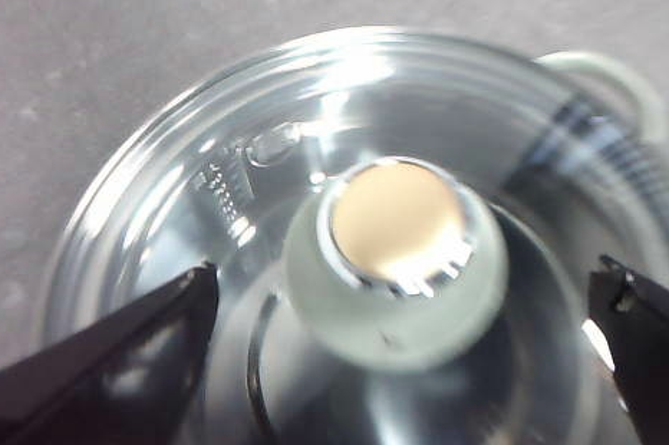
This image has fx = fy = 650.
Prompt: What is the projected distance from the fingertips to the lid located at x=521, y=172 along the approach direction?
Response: 16.9 cm

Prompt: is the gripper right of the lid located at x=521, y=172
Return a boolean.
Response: false

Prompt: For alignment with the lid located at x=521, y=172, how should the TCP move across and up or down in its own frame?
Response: 5.4 cm right, 4.6 cm down

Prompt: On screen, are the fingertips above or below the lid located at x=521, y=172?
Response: below

